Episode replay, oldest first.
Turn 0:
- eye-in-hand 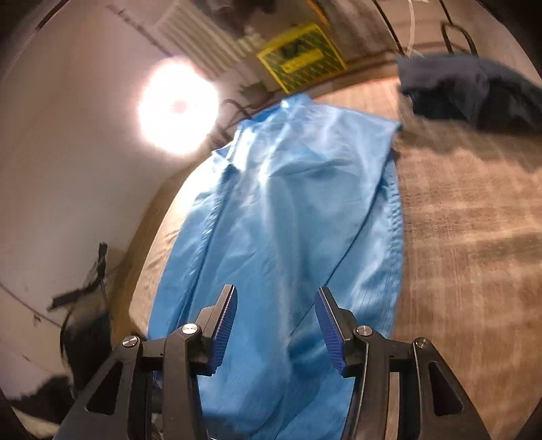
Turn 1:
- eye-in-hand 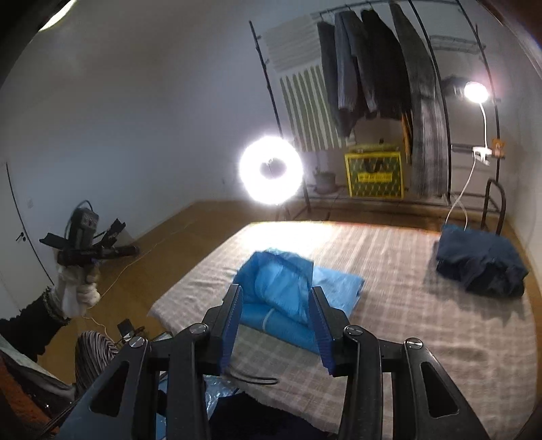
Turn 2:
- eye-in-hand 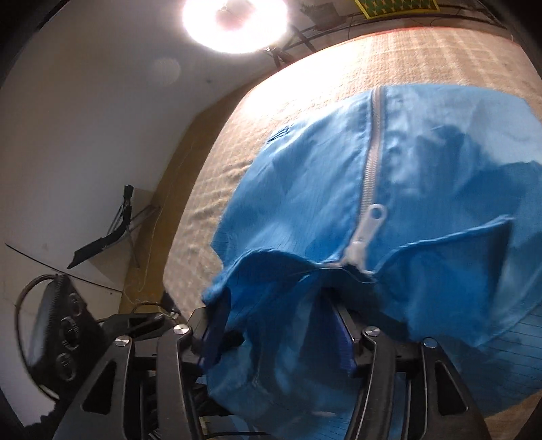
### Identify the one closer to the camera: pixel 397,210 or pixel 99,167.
Pixel 397,210.

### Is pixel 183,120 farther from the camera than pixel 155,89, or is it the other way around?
Pixel 183,120.

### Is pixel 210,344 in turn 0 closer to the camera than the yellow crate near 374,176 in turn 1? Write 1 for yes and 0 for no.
1

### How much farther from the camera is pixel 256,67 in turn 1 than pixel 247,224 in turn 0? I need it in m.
0.95 m.

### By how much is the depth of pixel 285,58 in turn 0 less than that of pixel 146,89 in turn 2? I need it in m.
0.97 m.

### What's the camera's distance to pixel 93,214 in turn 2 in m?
1.74 m.

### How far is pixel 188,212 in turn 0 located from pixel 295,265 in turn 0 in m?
0.41 m.

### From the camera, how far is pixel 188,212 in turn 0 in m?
0.54 m.

